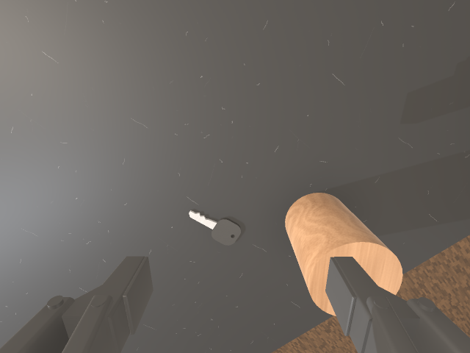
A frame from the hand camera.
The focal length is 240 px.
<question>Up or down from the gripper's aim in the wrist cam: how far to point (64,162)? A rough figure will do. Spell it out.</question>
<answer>up: nineteen millimetres</answer>
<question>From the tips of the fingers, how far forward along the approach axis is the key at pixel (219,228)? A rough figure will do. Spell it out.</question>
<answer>one hundred thirteen millimetres</answer>
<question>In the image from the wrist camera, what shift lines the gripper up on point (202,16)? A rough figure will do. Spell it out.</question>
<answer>left: twenty-eight millimetres; up: one hundred thirty-five millimetres</answer>
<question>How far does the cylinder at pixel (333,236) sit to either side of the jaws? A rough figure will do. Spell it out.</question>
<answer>right: sixty-three millimetres</answer>
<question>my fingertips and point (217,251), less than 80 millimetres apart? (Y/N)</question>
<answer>N</answer>
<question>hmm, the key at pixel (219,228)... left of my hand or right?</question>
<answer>left</answer>
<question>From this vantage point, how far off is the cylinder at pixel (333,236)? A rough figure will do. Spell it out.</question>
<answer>one hundred fifty-nine millimetres</answer>
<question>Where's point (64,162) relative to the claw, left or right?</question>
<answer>left</answer>
